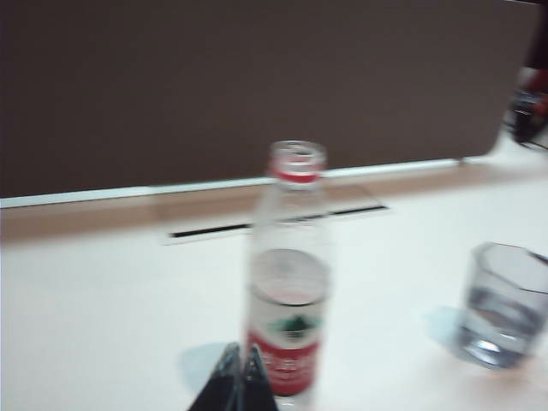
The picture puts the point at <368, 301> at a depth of 46.2 centimetres.
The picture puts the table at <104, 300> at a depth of 42.7 centimetres.
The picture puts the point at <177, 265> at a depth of 49.3 centimetres.
